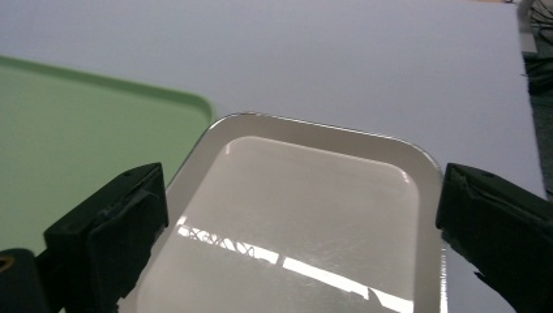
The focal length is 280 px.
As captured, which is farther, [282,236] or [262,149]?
[262,149]

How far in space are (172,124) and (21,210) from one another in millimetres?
117

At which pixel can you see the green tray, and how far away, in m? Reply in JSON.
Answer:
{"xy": [80, 131], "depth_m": 0.237}

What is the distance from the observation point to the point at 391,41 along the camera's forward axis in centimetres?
27.5

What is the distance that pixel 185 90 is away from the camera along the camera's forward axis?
25.8cm

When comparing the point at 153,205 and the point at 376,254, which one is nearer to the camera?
the point at 153,205

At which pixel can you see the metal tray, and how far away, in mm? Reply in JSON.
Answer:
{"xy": [294, 196], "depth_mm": 179}

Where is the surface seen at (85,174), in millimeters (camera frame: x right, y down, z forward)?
(-140, 13, 207)

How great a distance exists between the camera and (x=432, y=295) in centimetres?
13.6

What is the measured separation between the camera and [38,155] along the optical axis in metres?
0.225

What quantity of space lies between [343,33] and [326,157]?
0.535 ft

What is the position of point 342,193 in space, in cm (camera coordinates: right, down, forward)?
(4.1, 2.3, 17.7)

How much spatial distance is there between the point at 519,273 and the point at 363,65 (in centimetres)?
22.1

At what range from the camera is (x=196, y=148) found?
188mm

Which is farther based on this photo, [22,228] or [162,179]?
[22,228]

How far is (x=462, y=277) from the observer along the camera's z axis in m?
0.145

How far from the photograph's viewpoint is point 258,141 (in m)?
0.210

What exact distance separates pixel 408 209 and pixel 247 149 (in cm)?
11.3

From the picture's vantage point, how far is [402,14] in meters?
0.305
